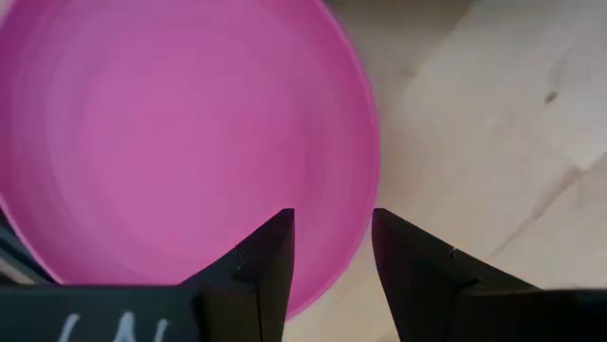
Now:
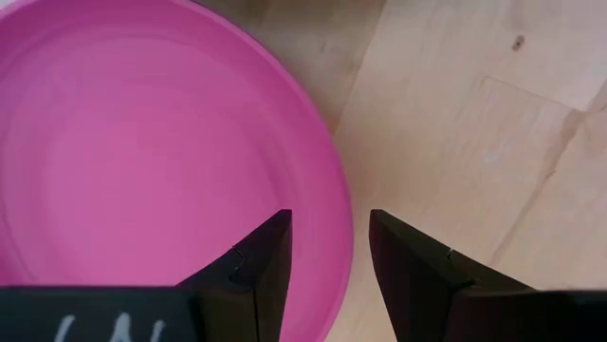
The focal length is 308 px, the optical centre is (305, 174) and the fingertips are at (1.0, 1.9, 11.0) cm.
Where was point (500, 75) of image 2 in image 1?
[526, 121]
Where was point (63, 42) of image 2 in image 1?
out of view
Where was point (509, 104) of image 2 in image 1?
[527, 146]
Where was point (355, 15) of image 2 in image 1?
[425, 26]
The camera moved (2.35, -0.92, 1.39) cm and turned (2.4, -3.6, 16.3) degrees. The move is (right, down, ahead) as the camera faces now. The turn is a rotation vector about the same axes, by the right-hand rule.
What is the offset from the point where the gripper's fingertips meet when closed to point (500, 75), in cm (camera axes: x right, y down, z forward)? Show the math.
Same point in image 1: (526, 121)
Lens distortion: small
Without the rotation = (526, 121) rotated by (-2.4, 3.6, -16.3) degrees = (531, 67)
Disparity in x = 531 − 500 = 31 px
Pixels from centre = 531 − 305 = 226 px
Depth = (focal length × move right − pixels from centre × move ahead) / disparity = (308 × 2.35 − 226 × 1.39) / 31 = (723.8 − 314.14) / 31 = 409.66 / 31 = 13.2 cm
Right of the camera = (x − centre x) × depth / focal length = (500 − 305) × 13.2 / 308 = 8.4 cm
Down from the camera = (y − centre y) × depth / focal length = (75 − 174) × 13.2 / 308 = -4.2 cm
Offset = (right, down, depth) − fingertips = (8.4, -4.2, 13.2) − (1.0, 1.9, 11.0) = (7.4, -6.1, 2.2) cm
Between the fingers? no
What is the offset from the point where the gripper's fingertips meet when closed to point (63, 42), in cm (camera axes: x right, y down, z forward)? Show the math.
Same point in image 1: out of view, so can't triangulate
Estimated depth ≈ 13.1 cm
Right of the camera ≈ -10.5 cm
Down from the camera ≈ -5.7 cm
Offset = (right, down, depth) − fingertips = (-10.5, -5.7, 13.1) − (1.0, 1.9, 11.0) = (-11.5, -7.6, 2.1) cm
Between the fingers? no
